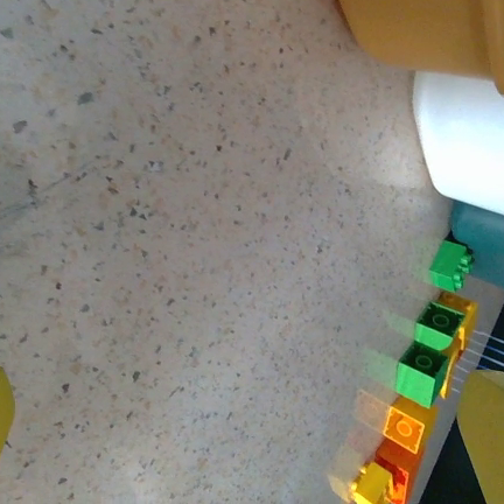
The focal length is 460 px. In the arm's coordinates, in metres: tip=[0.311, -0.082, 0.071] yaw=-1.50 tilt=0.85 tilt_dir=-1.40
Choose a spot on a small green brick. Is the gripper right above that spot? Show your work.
Small green brick: at (422, 365)
Spot straight below the gripper: (74, 288)
Offset right in the image ≈ 0.288 m
Offset up in the image ≈ -0.196 m
Image right, in the arm's axes = (cos(yaw), sin(yaw)) = (cos(-1.50), sin(-1.50)) = (0.071, -0.997)
Image up, in the arm's axes = (-sin(yaw), cos(yaw)) = (0.997, 0.071)
Move = offset right × image right + offset up × image up = 0.288 × (0.071, -0.997) + (-0.196) × (0.997, 0.071) = (-0.175, -0.301) m
Target = tip + move = (0.311, -0.082) + (-0.175, -0.301) = (0.136, -0.383) m
Length of the move = √((-0.175)² + (-0.301)²) = 0.348 m
Lined up (within 0.02 m)? 0.348 ≥ 0.02, so no
